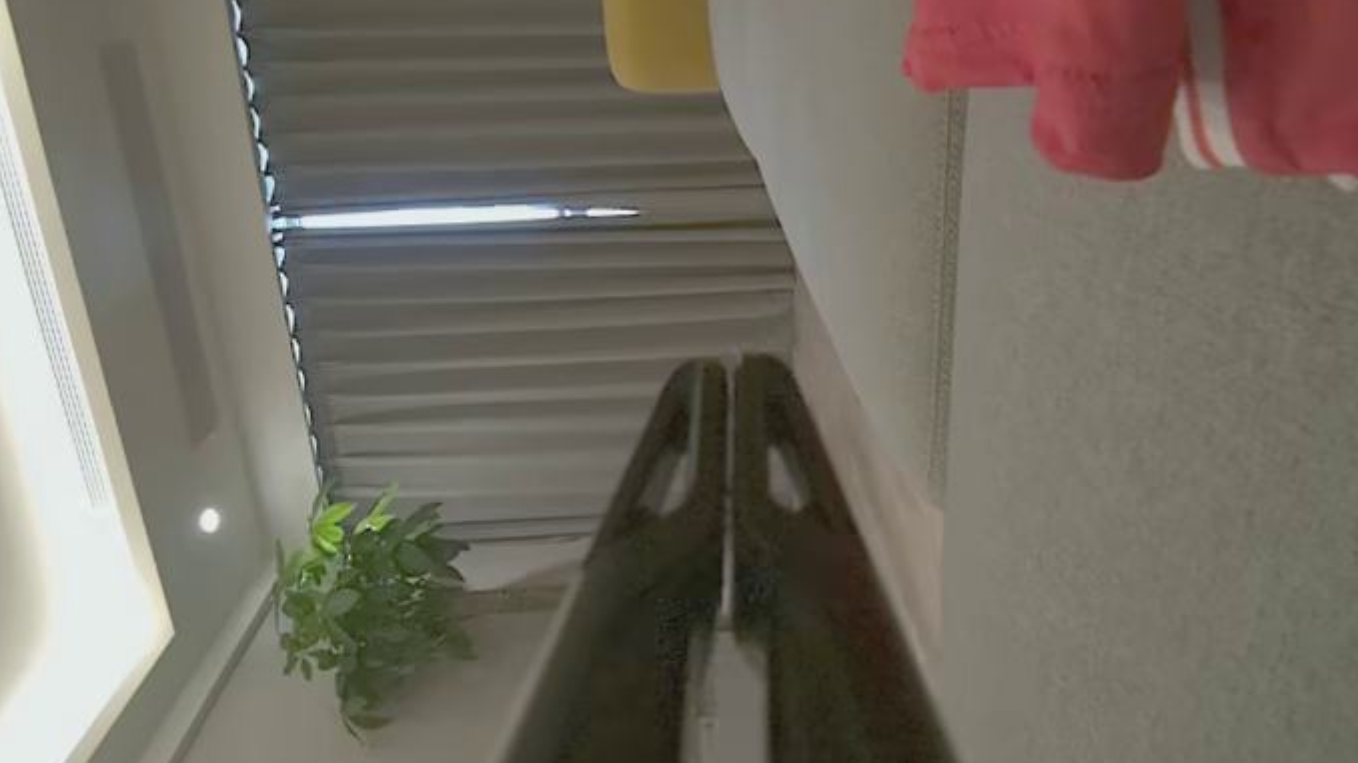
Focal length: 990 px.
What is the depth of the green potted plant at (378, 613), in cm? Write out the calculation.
Real size: about 58.6 cm
Edge pixels: (276, 622), (452, 608)
Apparent size = sqrt((452 - 276)^2 + (622 - 608)^2) = 177 px
Depth = focal length * real size / apparent size = 990 * 58.6 / 177 = 327.8 cm
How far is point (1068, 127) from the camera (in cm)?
15.5
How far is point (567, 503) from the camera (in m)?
4.214
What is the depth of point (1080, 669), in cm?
26.9
